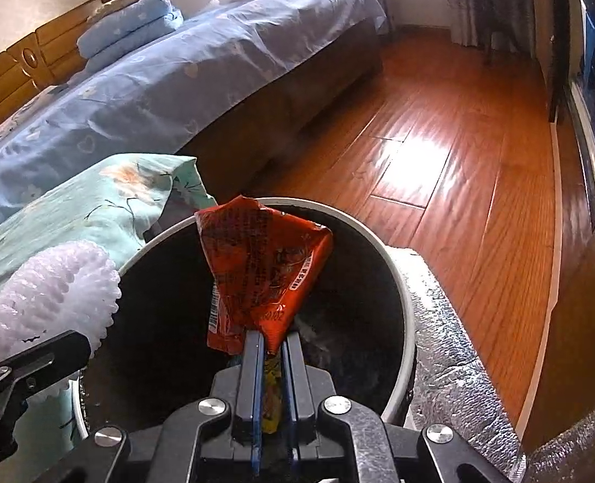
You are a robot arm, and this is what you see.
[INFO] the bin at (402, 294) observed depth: 15.3 cm.
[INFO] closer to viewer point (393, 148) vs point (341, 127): Point (393, 148).
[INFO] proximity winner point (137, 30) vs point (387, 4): Point (137, 30).
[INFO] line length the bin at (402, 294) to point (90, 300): 14.1 cm.
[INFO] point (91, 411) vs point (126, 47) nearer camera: Point (91, 411).
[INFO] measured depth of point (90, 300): 12.2 cm.
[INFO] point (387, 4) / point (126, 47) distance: 160.7 cm.
